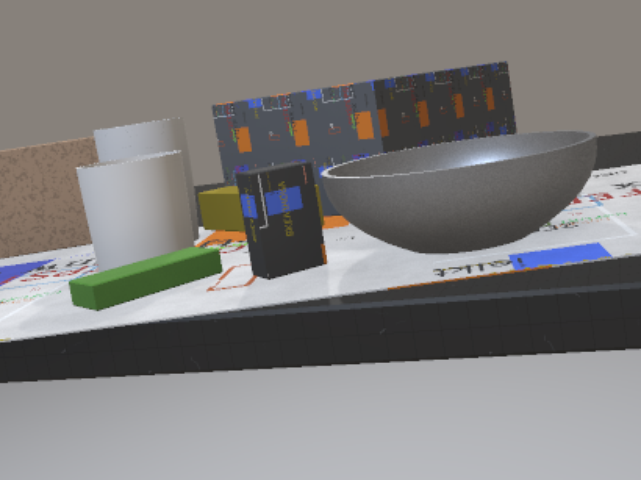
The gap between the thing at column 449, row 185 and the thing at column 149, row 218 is 10.8cm.
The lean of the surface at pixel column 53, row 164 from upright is 0°.
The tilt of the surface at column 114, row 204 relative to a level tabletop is 88°.
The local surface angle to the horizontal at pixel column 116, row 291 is 90°.
